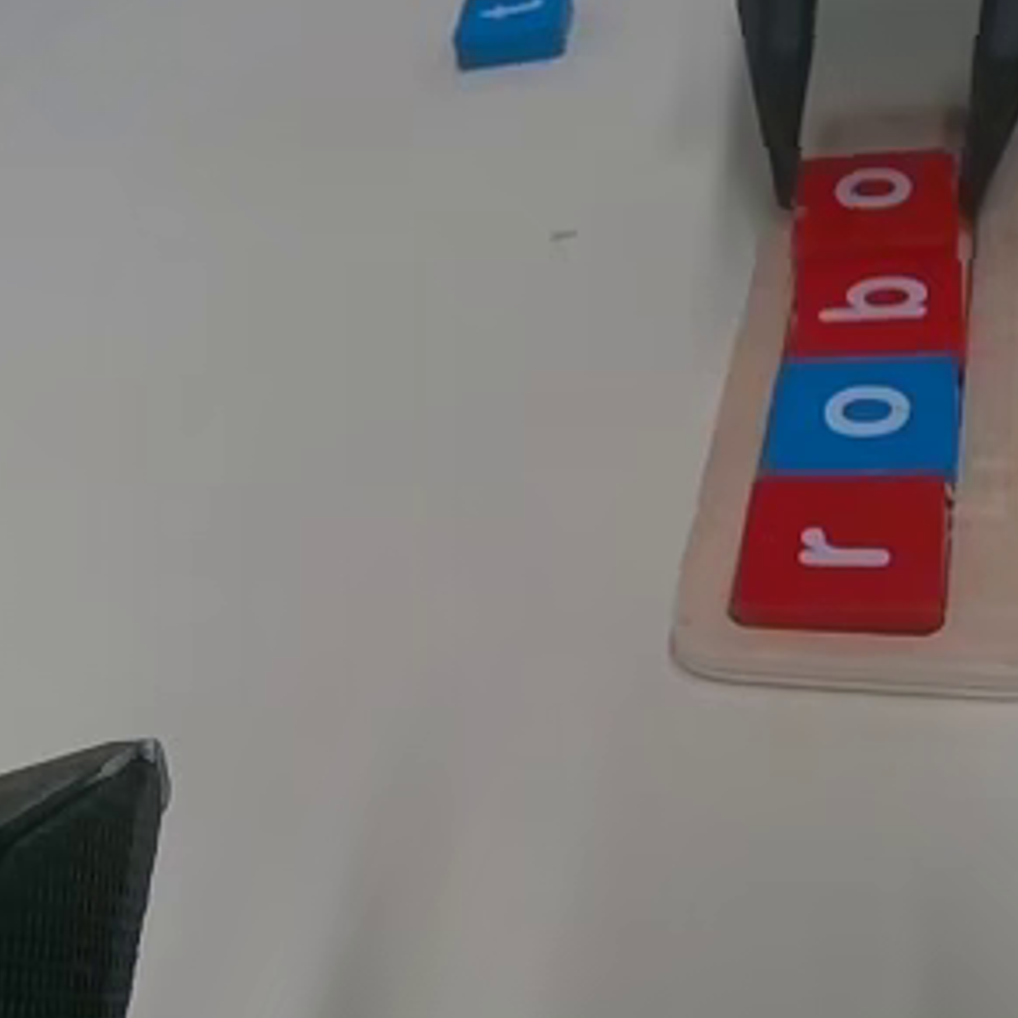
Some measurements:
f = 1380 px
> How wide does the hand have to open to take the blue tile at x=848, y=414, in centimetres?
~2.9 cm
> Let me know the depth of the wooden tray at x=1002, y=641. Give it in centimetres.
~19.3 cm
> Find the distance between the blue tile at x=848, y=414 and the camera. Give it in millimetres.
~221 mm
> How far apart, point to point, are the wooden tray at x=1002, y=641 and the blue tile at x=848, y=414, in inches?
~1.9 in
